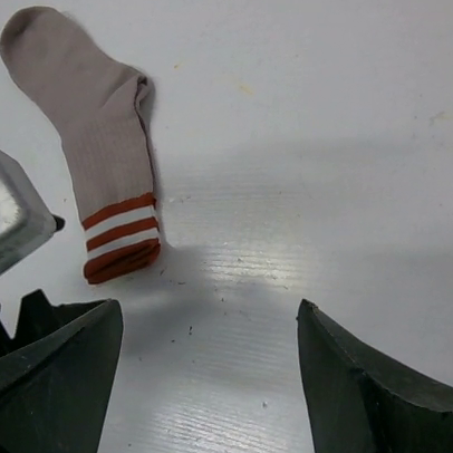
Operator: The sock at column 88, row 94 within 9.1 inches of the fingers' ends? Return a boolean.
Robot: False
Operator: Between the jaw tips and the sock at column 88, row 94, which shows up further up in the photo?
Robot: The sock at column 88, row 94
